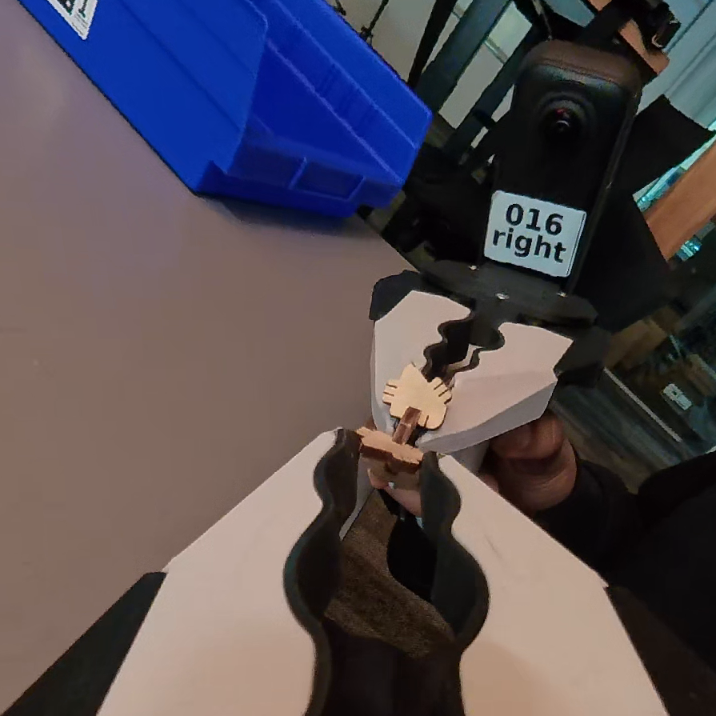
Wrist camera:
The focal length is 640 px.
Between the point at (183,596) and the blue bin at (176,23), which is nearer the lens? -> That's the point at (183,596).
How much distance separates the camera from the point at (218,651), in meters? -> Looks like 0.077 m.
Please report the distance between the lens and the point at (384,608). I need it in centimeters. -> Somewhere near 33.8 cm.
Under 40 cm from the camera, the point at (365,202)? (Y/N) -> N
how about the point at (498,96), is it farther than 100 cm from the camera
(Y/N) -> Y
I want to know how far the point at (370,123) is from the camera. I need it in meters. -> About 0.583 m.
